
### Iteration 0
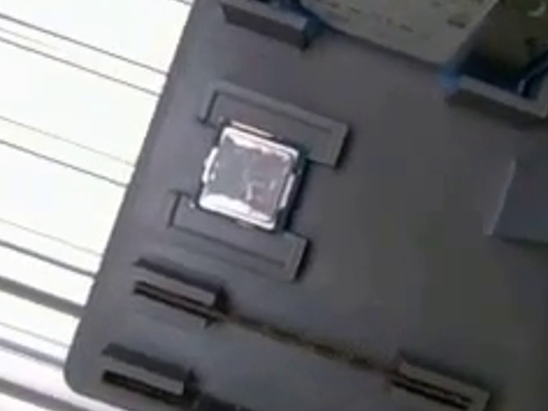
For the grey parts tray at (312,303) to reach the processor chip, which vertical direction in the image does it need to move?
Up

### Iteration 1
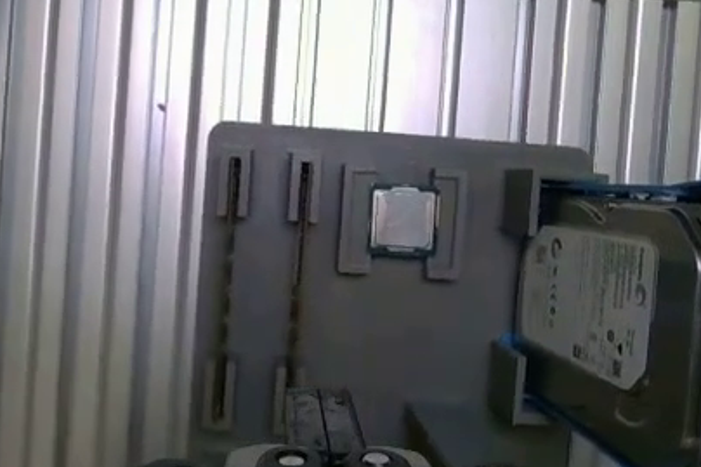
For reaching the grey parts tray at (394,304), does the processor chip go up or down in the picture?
Down
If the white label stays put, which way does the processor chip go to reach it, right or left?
Right
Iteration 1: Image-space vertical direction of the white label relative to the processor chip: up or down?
Down
